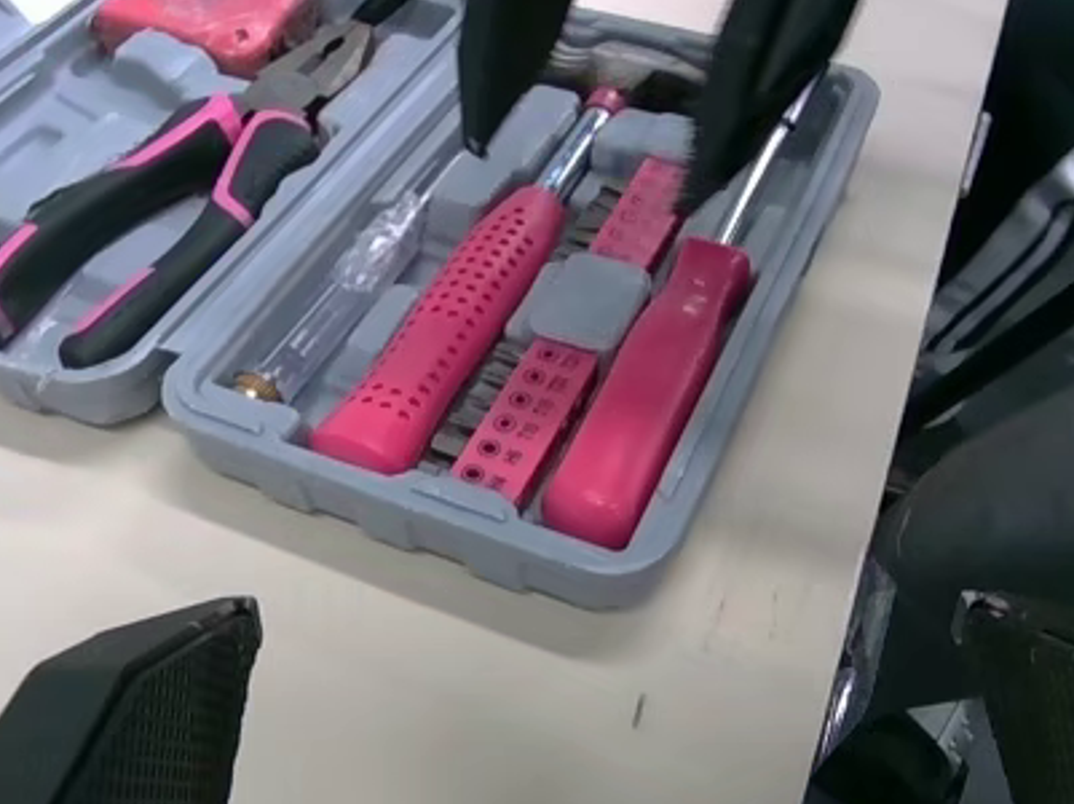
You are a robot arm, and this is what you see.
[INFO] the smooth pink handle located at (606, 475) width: 0.8 inches.
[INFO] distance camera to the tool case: 12.7 inches.
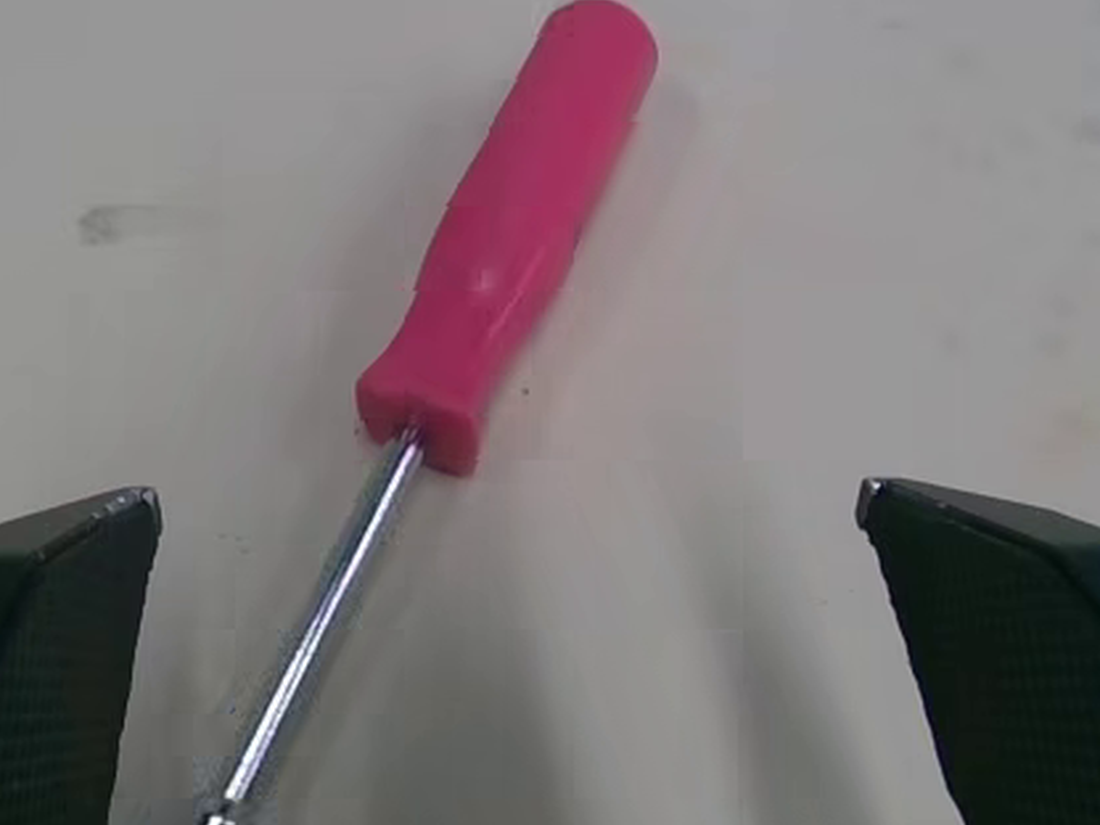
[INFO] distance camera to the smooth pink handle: 5.8 inches.
